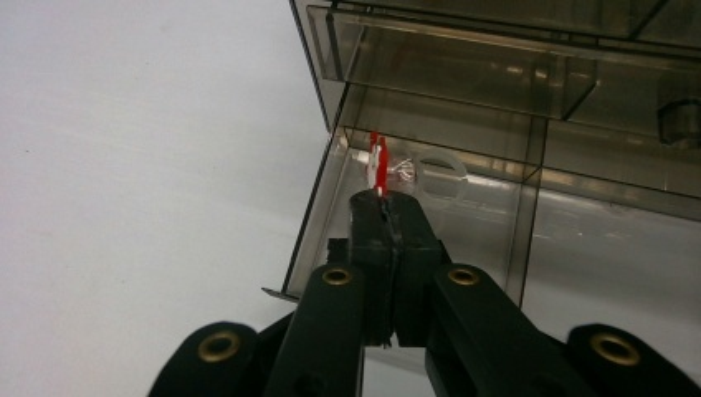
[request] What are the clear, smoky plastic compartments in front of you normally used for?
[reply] Storing and organizing small items
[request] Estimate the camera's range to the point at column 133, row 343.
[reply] Seen from the camera, the point at column 133, row 343 lies at a depth of 13.8 centimeters.
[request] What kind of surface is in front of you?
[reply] It's a plain, smooth white surface.
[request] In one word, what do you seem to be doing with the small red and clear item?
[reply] Grasping
